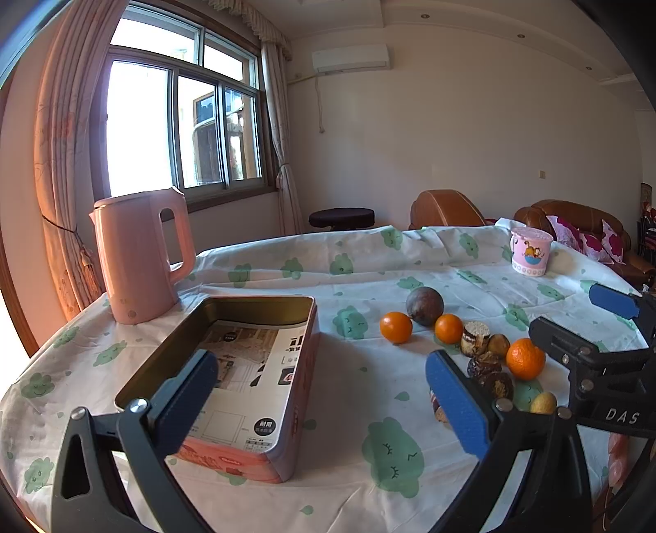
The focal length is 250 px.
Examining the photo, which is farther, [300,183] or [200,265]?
[300,183]

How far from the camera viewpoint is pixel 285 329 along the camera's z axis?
0.306 metres

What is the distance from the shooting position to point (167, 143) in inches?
44.59

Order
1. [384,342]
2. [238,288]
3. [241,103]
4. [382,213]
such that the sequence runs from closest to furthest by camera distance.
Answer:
[384,342]
[238,288]
[241,103]
[382,213]

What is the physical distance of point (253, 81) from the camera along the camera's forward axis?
1834mm

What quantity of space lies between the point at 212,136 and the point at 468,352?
2001mm

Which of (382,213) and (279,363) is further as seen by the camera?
(382,213)

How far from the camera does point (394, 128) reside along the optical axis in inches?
82.53

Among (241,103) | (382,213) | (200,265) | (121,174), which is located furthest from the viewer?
(382,213)

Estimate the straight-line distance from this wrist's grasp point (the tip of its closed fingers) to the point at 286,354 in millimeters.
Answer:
145

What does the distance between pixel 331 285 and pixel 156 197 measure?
334 millimetres

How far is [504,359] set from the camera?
20.5 centimetres

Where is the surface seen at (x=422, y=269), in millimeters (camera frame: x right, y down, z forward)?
(193, -20, 447)

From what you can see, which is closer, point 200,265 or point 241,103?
point 200,265

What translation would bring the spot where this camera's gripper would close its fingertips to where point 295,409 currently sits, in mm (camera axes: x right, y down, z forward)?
(-18, 58, 33)

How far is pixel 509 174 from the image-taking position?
1.896 metres

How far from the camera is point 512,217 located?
2050mm

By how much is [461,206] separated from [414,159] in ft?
3.858

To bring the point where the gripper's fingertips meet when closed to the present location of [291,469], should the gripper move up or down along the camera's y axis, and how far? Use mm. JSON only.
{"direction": "down", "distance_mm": 94}

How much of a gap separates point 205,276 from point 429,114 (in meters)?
2.574

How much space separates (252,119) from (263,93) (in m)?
0.324

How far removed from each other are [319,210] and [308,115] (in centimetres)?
107.3

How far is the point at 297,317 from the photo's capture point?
302mm

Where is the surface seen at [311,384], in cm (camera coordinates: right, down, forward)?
(-0.9, 9.9, 22.3)

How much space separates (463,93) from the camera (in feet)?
5.583

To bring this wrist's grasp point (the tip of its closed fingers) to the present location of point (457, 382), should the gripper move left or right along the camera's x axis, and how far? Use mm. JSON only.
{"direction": "right", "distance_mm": 51}

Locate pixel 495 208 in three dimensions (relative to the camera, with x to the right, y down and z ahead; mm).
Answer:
(1840, -758, 2086)
